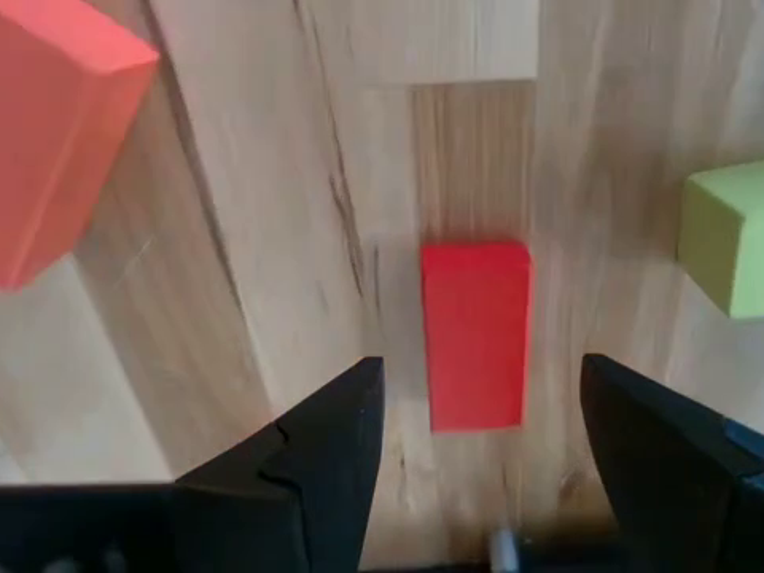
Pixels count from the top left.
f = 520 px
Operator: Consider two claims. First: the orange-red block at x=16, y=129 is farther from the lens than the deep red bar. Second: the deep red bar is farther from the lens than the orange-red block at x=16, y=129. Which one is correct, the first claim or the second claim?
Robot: The second claim.
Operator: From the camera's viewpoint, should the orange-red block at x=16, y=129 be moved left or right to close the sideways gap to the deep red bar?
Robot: Right.
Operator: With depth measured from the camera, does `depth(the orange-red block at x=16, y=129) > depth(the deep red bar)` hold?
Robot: No.
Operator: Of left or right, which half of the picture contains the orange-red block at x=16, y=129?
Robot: Left.
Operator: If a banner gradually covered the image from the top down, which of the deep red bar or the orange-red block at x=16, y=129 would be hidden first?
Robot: The orange-red block.
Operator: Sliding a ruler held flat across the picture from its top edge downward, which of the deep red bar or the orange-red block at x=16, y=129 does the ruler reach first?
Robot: The orange-red block.
